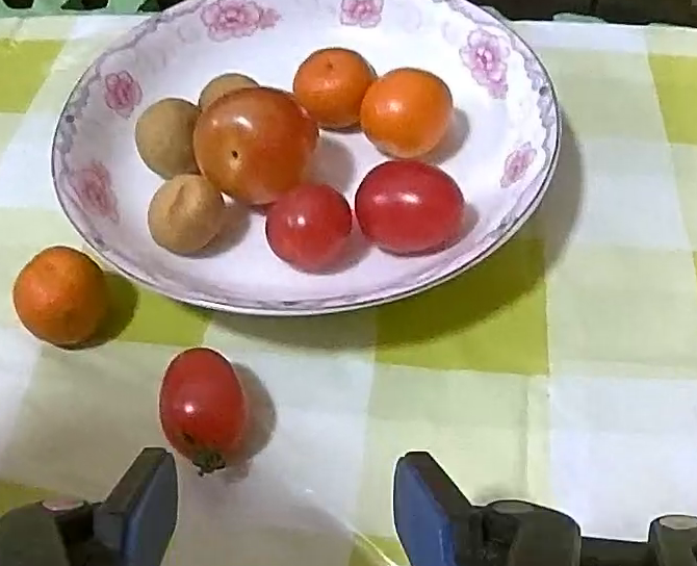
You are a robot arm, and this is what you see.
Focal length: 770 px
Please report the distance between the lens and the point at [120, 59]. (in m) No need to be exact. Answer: approx. 0.30 m
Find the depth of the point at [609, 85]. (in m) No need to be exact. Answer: approx. 0.32 m
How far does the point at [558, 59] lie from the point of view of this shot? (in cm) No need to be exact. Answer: approx. 33 cm
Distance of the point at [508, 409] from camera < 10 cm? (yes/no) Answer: no
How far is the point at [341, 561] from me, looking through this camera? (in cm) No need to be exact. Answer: approx. 20 cm
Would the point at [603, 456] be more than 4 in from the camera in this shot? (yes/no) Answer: yes
